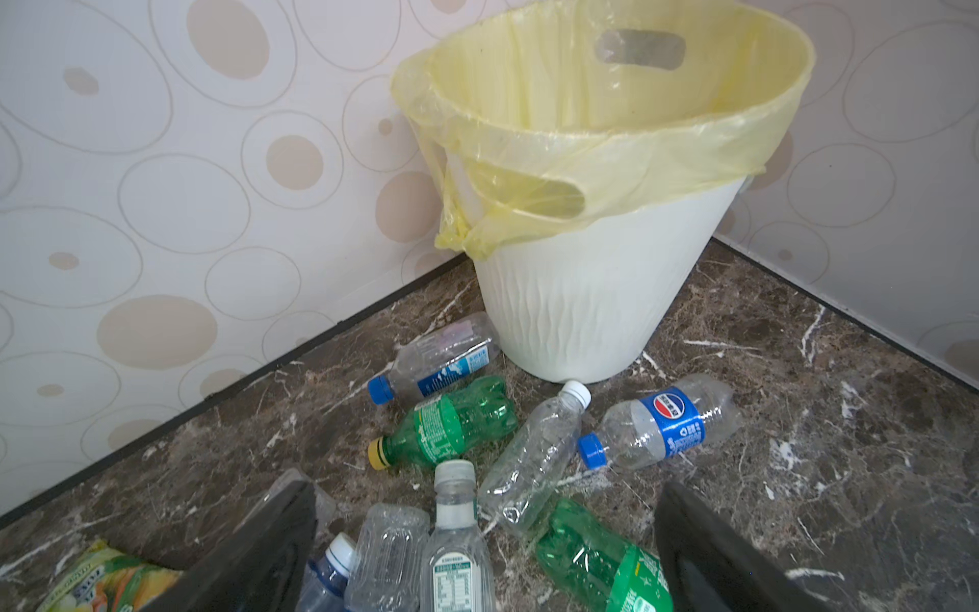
Based on this wrist cam shot, is the yellow cap left of where the TCP is now? (Y/N)
Y
Identify whether the green-and-white label at x=457, y=579 is left or right of the gripper in the image.
Left
How far apart sideways are the gripper tips and the green bottle at x=467, y=417, and in what direction?
1.5 cm left
How far forward must the end effector still travel before its fingertips draw even with the yellow cap?
About 20.0 cm
What is the forward (approach-axis) distance from the jaw tips to the green bottle at x=467, y=417?
About 20.1 cm
